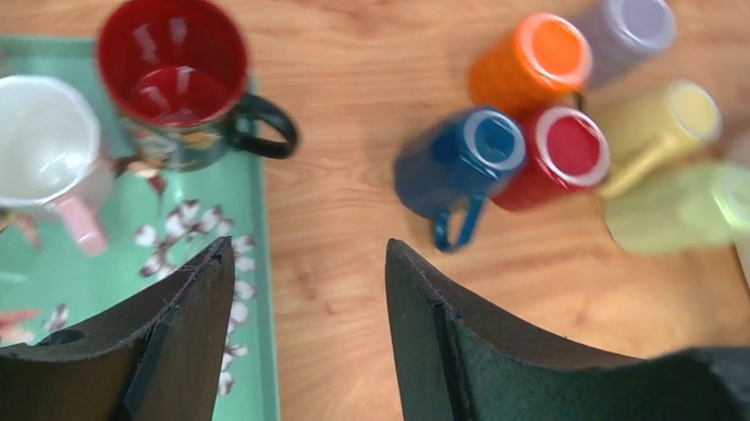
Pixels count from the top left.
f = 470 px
**Judging by the camera image, is 'the gripper is not to the left of the white mug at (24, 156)' false or true?**
True.

**Taking the white mug as zero, is the gripper's sideways error toward the camera's left or right?**
Right.

**If the tray at (27, 272) were knocked straight sideways toward the farther of the photo's left and right edges, which edge would it head for, left or right?**
Right.

